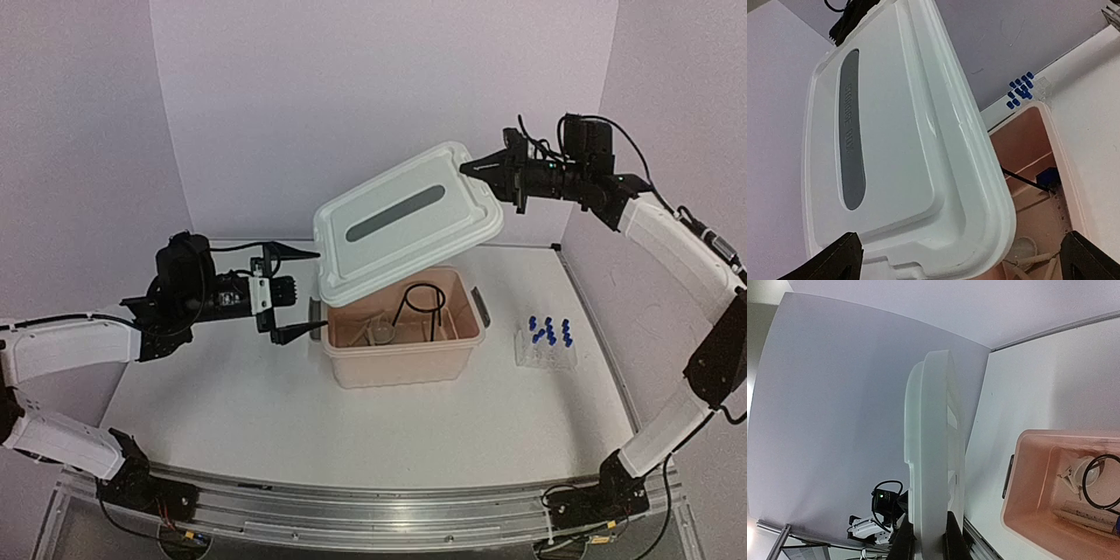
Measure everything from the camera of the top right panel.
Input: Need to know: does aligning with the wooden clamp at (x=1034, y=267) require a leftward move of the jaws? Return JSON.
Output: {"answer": false}
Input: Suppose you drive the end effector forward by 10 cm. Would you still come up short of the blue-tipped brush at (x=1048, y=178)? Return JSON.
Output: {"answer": true}
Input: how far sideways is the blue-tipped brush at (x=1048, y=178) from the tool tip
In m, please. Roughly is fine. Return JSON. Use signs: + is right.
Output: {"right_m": 0.15}
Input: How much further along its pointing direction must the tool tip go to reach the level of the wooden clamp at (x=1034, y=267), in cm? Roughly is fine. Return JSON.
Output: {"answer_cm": 14}
